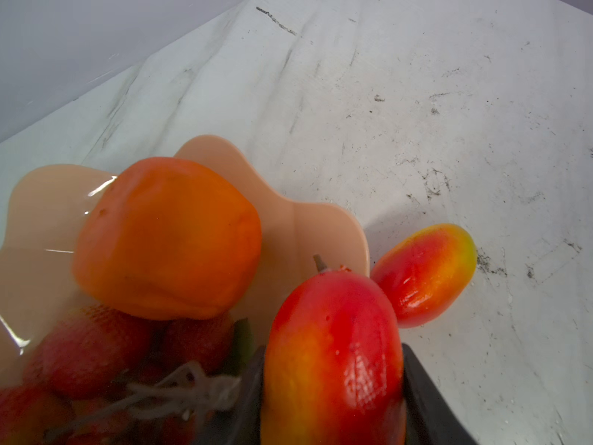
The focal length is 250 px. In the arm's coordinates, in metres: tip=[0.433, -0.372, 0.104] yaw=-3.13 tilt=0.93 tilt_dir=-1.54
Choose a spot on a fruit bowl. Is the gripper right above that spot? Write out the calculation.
Fruit bowl: at (311, 220)
Where the gripper would land: (331, 363)
Error right in the image ~ -0.012 m
Error up in the image ~ 0.066 m
Image right, in the arm's axes = (cos(yaw), sin(yaw)) = (cos(-3.13), sin(-3.13)) = (-1.000, -0.012)
Image up, in the arm's axes = (-sin(yaw), cos(yaw)) = (0.012, -1.000)
Move = error right * image right + error up * image up = -0.012 * (-1.000, -0.012) + 0.066 * (0.012, -1.000) = (0.013, -0.066) m
New position = tip + move = (0.433, -0.372) + (0.013, -0.066) = (0.446, -0.438) m
Distance to move = sqrt(0.013**2 + (-0.066)**2) = 0.067 m
Lined up (within 0.02 m)? 0.067 >= 0.02, so no
